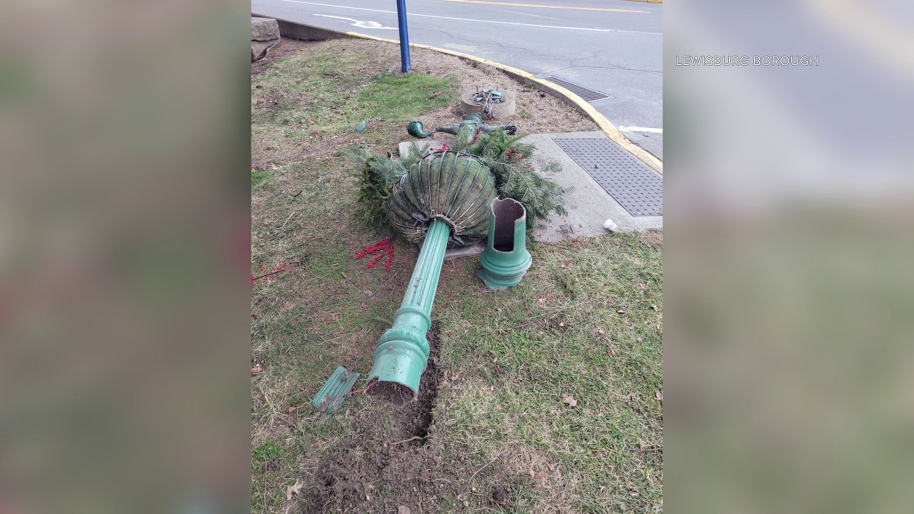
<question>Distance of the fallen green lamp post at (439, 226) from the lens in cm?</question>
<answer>465</answer>
